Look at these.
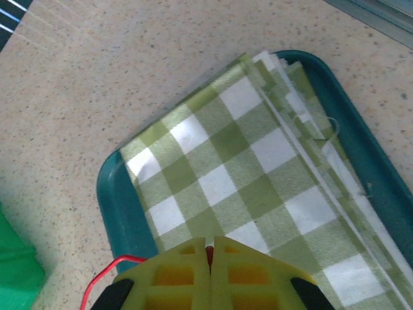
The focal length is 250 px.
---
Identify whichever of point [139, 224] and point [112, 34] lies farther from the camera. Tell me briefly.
I think point [112, 34].
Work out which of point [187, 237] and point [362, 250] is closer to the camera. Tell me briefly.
Point [362, 250] is closer to the camera.
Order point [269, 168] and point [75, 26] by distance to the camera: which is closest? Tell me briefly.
Point [269, 168] is closer.
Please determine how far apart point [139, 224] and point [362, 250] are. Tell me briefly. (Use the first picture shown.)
About 0.171 m apart.
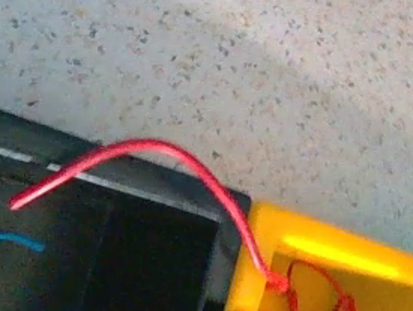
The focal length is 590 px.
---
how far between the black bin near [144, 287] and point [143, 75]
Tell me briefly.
Estimated: 0.091 m.
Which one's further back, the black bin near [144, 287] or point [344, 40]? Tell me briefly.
Probably point [344, 40].
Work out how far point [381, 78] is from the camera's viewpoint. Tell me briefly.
The depth is 0.314 m.
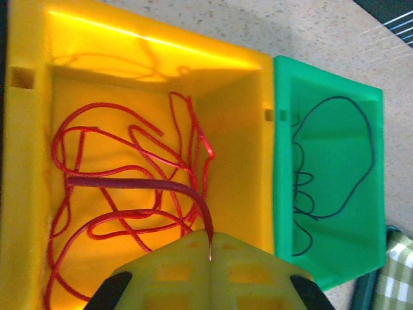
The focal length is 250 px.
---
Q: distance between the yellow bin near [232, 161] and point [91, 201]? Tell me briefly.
approx 0.093 m
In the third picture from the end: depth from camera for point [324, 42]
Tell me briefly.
Looks like 0.187 m.
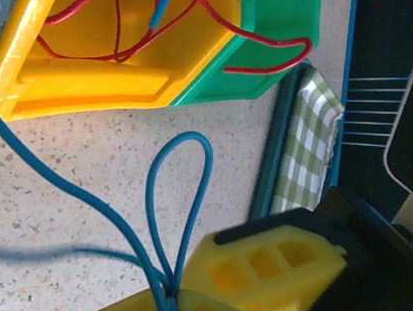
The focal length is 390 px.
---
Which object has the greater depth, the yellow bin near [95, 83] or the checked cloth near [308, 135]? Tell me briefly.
Probably the checked cloth.
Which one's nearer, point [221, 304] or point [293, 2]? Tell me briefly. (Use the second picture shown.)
That's point [221, 304].
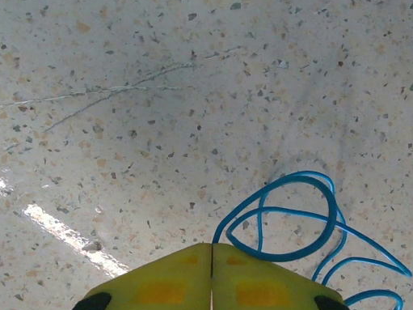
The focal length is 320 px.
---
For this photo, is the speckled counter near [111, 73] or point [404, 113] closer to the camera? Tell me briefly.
The speckled counter near [111, 73], I think.
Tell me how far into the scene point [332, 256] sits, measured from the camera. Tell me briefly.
The camera is 0.161 m from point [332, 256].
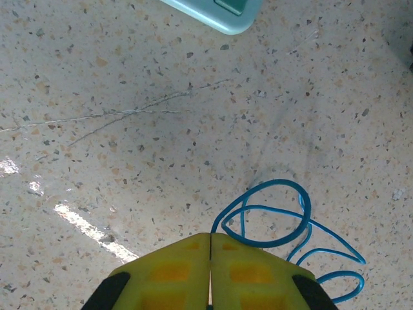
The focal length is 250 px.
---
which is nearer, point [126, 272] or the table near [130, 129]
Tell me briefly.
Point [126, 272] is closer to the camera.
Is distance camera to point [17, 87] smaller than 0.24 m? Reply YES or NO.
YES
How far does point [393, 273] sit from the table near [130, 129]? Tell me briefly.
Straight line: 0.206 m.
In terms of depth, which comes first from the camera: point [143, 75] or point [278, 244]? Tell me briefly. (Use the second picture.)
Point [278, 244].
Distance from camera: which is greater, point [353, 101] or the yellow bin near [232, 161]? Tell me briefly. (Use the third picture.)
Point [353, 101] lies farther out.
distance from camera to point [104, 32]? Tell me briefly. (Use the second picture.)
Close to 0.235 m.
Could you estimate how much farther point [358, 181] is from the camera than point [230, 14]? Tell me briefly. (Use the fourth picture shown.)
Close to 0.508 m.
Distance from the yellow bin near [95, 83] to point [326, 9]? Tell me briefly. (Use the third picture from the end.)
Somewhere around 0.463 m.
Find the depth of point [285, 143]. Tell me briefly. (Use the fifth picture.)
The camera is 0.144 m from point [285, 143].
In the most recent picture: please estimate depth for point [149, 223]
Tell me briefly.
About 0.138 m from the camera.
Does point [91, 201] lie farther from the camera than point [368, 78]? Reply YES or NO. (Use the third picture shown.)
NO
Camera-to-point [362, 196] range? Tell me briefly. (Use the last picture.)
The depth is 0.163 m.
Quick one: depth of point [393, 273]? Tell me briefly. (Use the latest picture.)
Somewhere near 0.180 m.
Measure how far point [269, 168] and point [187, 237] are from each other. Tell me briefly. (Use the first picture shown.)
Around 0.084 m, point to point.
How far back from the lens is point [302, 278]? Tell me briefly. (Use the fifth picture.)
The depth is 0.071 m.
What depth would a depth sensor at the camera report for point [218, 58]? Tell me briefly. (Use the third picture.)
I'd say 0.125 m.
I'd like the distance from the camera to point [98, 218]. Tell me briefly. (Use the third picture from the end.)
Its depth is about 0.236 m.
